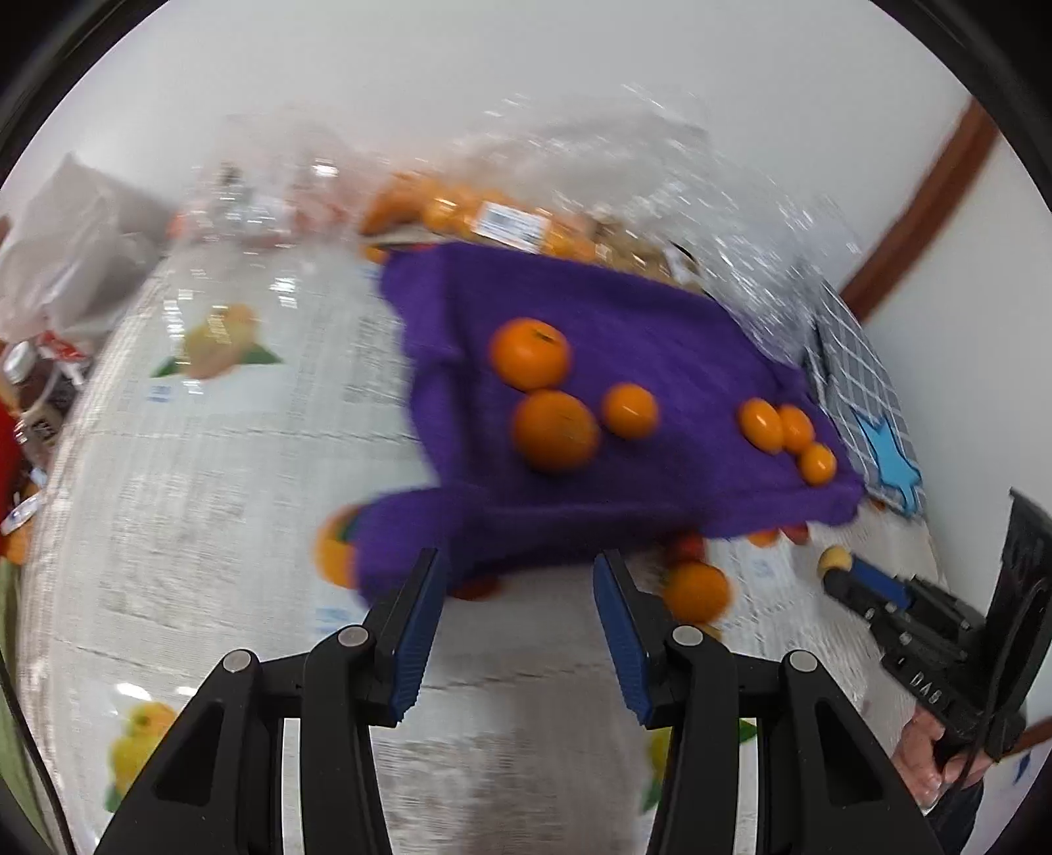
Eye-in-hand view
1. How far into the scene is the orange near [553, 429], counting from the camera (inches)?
I'd estimate 7.3 inches.
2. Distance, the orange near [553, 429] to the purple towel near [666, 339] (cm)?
The distance is about 19.1 centimeters.
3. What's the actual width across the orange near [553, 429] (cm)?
I'd say 3.9 centimeters.
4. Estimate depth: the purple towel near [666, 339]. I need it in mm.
Roughly 318 millimeters from the viewpoint.
